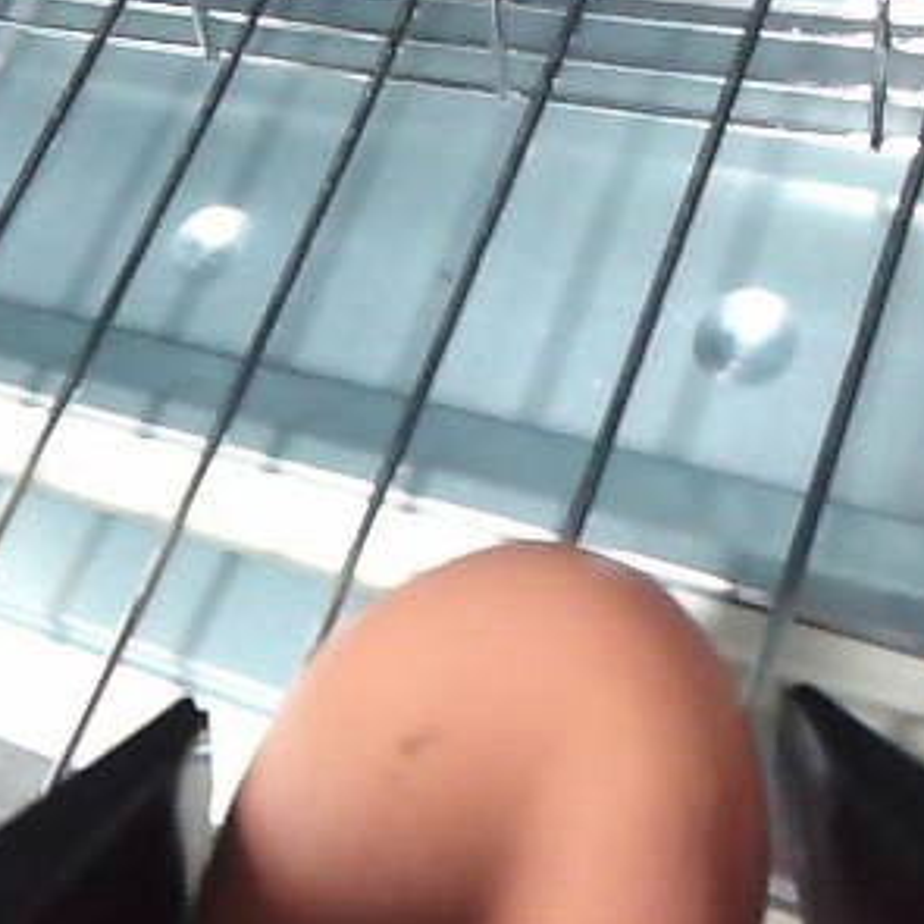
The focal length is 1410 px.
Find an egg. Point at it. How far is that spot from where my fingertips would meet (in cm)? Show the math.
Where the fingertips would meet: at (503, 738), depth: about 12.3 cm
Egg: at (477, 919), depth: about 9.4 cm
Forward = object depth - fingertip depth = 9.4 - 12.3 = -2.9 cm
Right of the fingertips: about -0.2 cm
Down from the fingertips: about 0.5 cm
Distance = sqrt(forward^2 + right^2 + down^2) = sqrt((-2.9)^2 + (-0.2)^2 + 0.5^2) = 2.9 cm
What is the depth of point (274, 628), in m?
0.207
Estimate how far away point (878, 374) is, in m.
0.209
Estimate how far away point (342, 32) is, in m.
0.265
